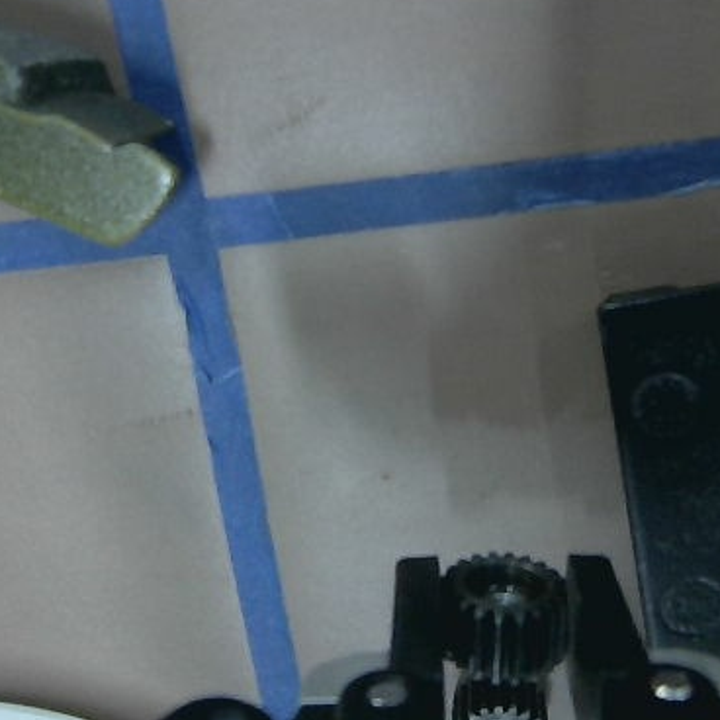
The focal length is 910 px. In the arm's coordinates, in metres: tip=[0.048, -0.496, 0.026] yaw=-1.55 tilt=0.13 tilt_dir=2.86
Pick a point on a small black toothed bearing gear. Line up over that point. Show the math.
Small black toothed bearing gear: at (507, 636)
Going straight down, the gripper lands at: (502, 612)
Error right in the image ≈ 0.001 m
Error up in the image ≈ -0.002 m
Image right, in the arm's axes = (cos(yaw), sin(yaw)) = (cos(-1.55), sin(-1.55)) = (0.021, -1.000)
Image up, in the arm's axes = (-sin(yaw), cos(yaw)) = (1.000, 0.021)
Move = error right × image right + error up × image up = 0.001 × (0.021, -1.000) + (-0.002) × (1.000, 0.021) = (-0.002, -0.001) m
Goal = tip + move = (0.048, -0.496) + (-0.002, -0.001) = (0.046, -0.497) m
Distance to move = √((-0.002)² + (-0.001)²) = 0.002 m
Already lined up (within 0.02 m)? 0.002 < 0.02, so yes
